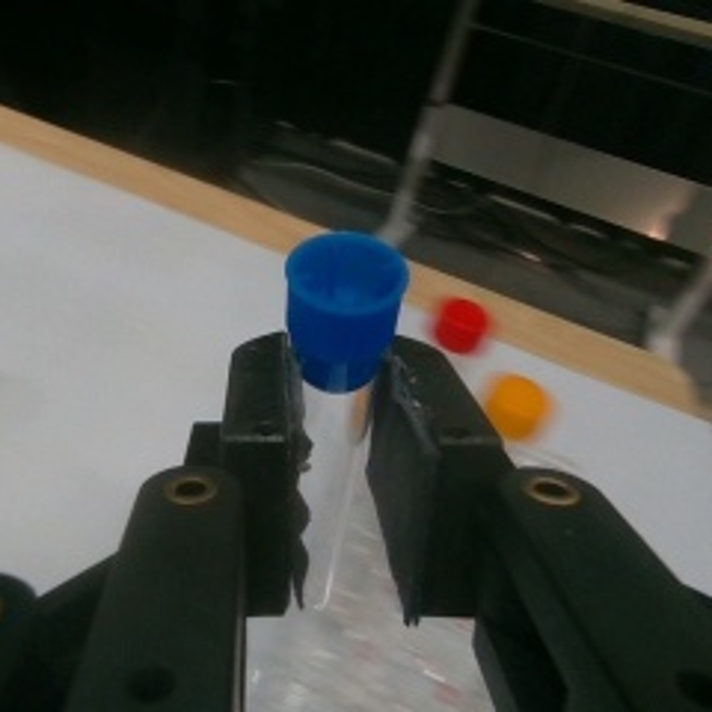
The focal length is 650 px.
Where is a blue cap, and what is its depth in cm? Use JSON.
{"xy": [345, 271], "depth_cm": 7.6}
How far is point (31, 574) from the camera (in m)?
0.26
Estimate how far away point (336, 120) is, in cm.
223.2
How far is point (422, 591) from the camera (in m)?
0.08
